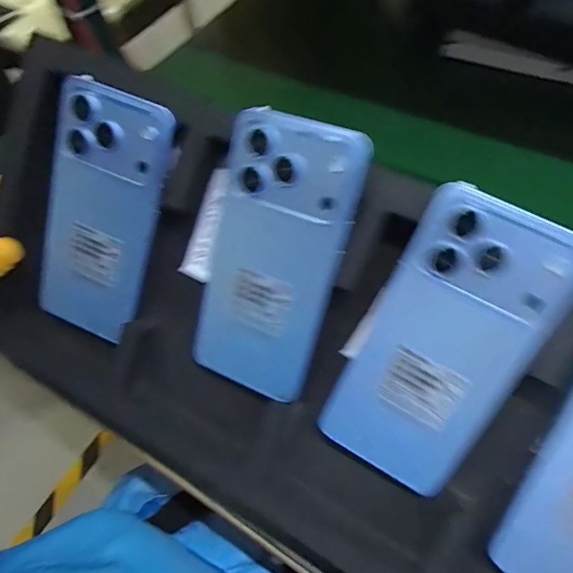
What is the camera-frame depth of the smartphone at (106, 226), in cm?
28.7
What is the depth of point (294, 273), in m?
0.253
